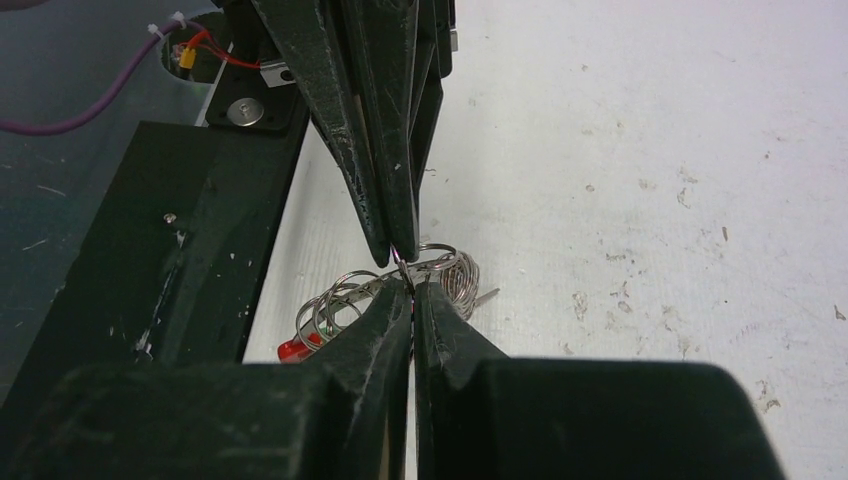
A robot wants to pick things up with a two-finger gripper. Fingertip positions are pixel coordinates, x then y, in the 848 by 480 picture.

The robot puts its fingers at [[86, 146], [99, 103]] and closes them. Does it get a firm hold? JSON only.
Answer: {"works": false, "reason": "too_narrow"}

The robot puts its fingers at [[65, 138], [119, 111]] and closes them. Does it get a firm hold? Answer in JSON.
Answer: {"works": false, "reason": "slips"}

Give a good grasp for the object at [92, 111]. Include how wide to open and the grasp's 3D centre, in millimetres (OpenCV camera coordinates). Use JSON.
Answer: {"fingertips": [[73, 113], [113, 136]], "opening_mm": 45, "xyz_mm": [-268, -94, 350]}

